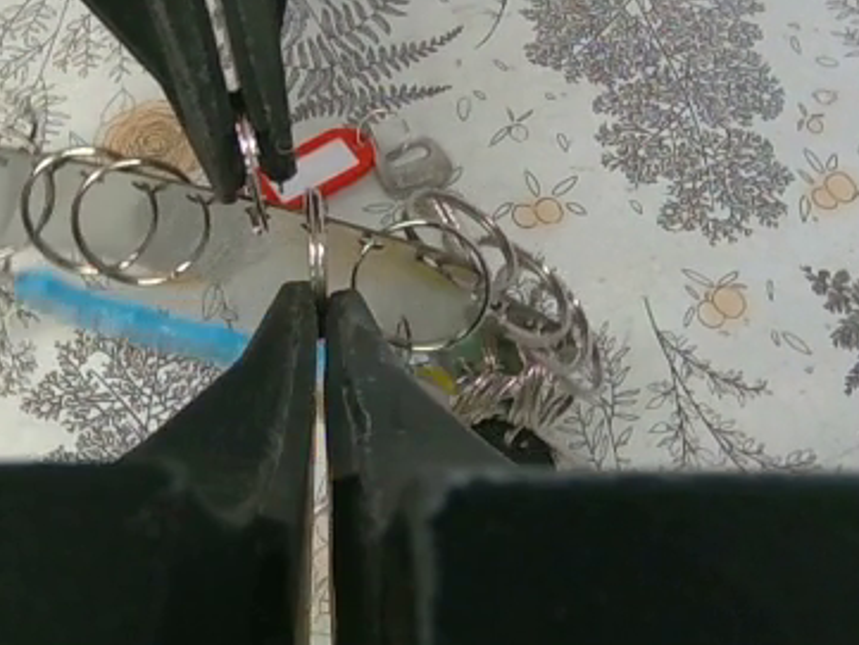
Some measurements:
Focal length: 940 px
Q: If the strap @ [122, 320] should be pushed toward the red-tagged key @ [322, 167], do the fingers go on its right or left side in the camera image?
A: left
Q: In the camera view, is neither 'the gripper is left of the strap @ [122, 320]' nor 'the strap @ [122, 320] is right of the gripper' false?
A: no
